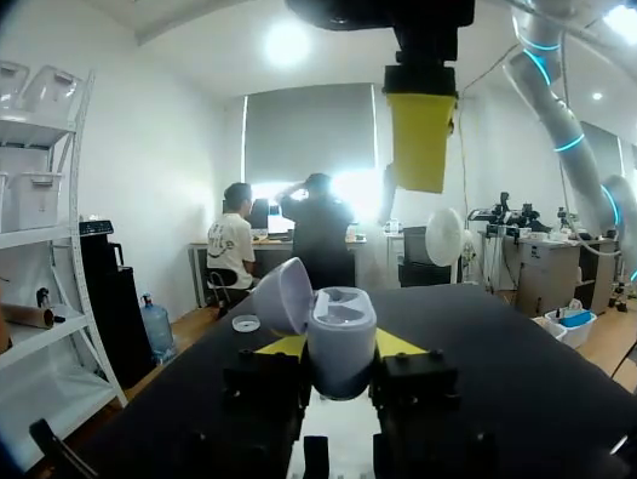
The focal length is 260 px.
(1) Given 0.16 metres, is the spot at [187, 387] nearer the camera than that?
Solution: no
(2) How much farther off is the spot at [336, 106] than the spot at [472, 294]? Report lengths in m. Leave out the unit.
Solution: 2.07
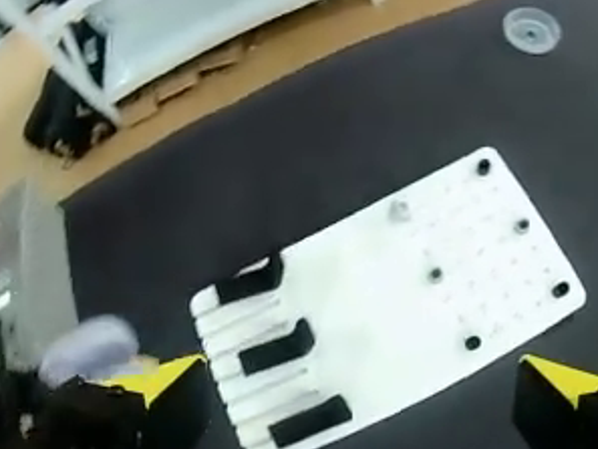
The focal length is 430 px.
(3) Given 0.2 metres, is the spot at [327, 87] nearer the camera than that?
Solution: no
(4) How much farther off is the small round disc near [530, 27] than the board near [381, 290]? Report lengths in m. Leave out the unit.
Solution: 0.05
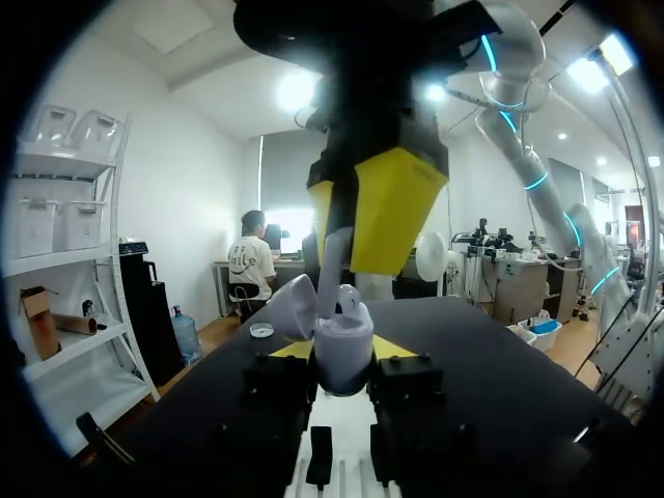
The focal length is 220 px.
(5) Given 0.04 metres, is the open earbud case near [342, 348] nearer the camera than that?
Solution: no
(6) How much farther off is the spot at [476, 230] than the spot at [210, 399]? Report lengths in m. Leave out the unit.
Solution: 1.74
